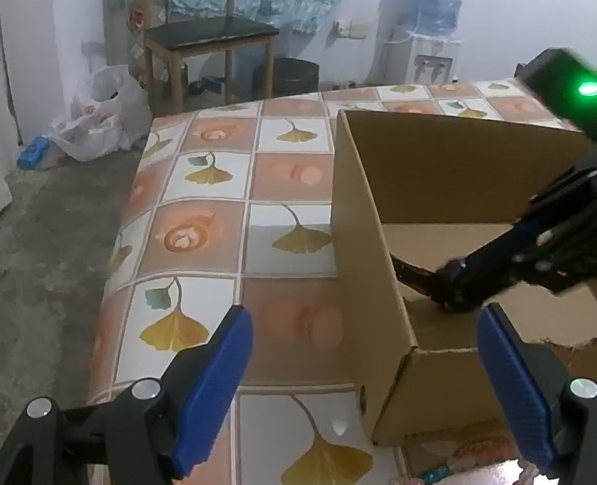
How far away from the viewer does the point at (226, 17) sit, in m? Just the number.
1.31
How far away from the viewer does the point at (434, 62) sit, in m? Just the number.
1.63
How far away from the viewer does the point at (296, 351) sit, in m? Just the number.
0.26
How far away from the viewer does the point at (562, 385) sit, in m? Just the number.
0.07
How far away from the viewer does the point at (45, 322) sit, in m? Just the number.
0.78
How far away from the viewer does the point at (110, 245) sit, in m? Just the number.
0.98
